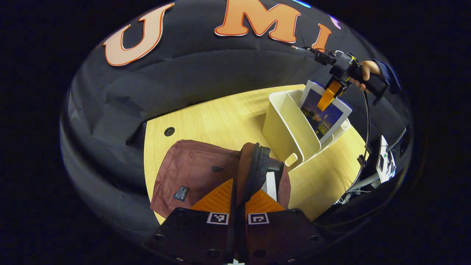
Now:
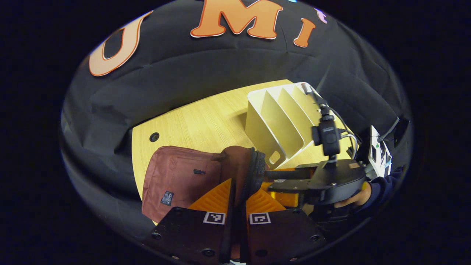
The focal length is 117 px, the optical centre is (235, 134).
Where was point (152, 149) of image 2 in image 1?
[167, 144]
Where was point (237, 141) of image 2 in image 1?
[254, 140]
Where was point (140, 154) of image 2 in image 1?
[152, 148]
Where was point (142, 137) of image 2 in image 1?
[157, 131]
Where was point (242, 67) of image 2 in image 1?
[262, 69]
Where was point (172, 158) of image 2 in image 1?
[191, 152]
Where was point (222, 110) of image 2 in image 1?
[240, 110]
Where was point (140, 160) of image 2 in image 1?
[152, 153]
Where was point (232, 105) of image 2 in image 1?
[249, 105]
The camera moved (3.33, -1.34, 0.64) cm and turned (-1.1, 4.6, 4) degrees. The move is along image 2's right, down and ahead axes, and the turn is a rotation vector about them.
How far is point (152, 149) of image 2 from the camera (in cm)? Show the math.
Same point in image 1: (167, 144)
Lens distortion: too large to triangulate
Depth ≈ 41.9 cm
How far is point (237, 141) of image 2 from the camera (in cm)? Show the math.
Same point in image 1: (254, 140)
Lens distortion: small
With the camera's turn undone = (254, 140) rotated by (1.1, -4.6, -4) degrees = (245, 137)
Parallax in x = 245 − 237 = 8 px, too small to triangulate
Depth ≈ 46.5 cm
